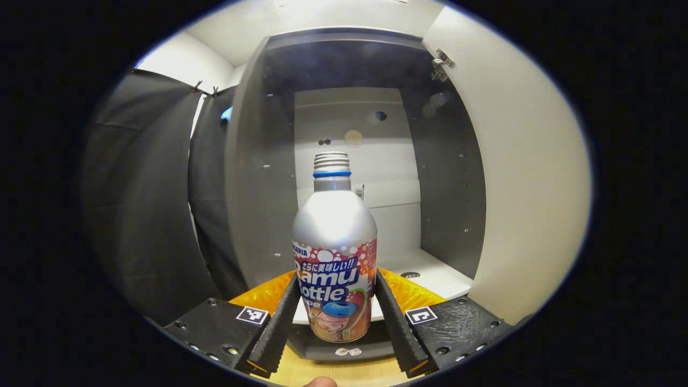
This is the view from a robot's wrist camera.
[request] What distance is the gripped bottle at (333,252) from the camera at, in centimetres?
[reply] about 8.8cm
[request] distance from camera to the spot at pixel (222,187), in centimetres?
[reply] about 61.6cm
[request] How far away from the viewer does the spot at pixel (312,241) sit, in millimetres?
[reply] about 91mm
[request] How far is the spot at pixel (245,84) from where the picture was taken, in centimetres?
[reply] about 16.3cm
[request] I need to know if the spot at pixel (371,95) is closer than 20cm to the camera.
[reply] no
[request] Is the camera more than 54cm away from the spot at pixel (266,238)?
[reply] no
